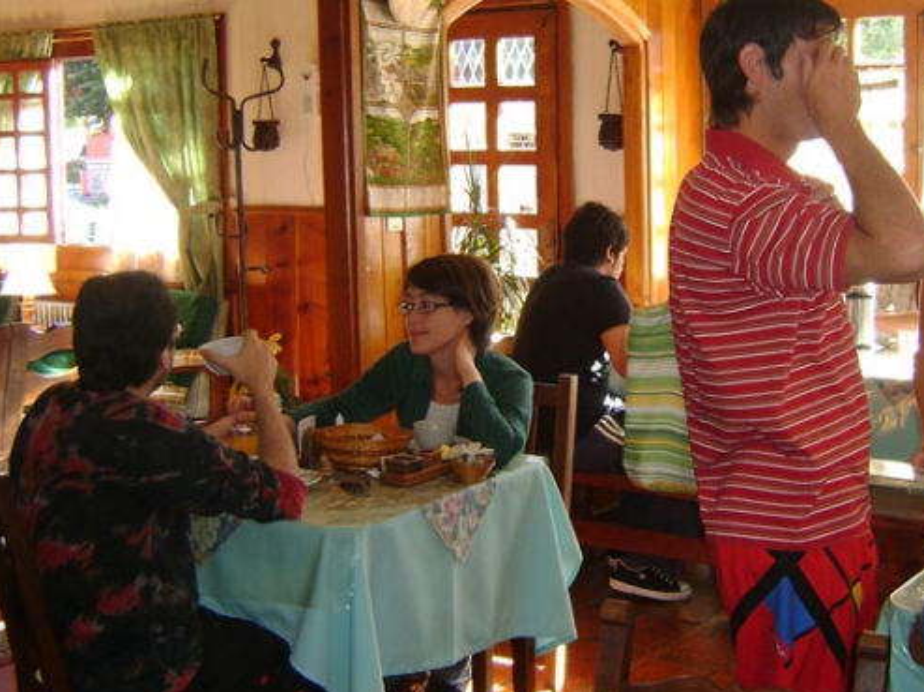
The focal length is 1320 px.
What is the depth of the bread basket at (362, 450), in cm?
295.5
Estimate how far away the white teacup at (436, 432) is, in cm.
307.0
